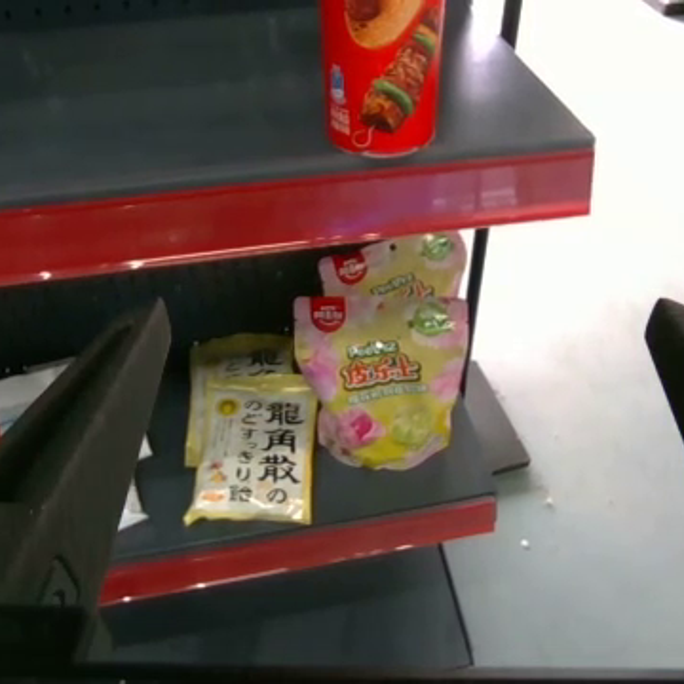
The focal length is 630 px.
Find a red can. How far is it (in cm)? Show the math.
Pixel: (382, 71)
Endpoints: (325, 78), (439, 78)
Apparent size = 439 - 325 = 114 px
Real size: about 6.2 cm
Distance = focal length * real size / apparent size = 630 * 6.2 / 114 = 34.3 cm
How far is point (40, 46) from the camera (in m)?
0.510
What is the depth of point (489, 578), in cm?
116.1
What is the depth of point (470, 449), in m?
0.740
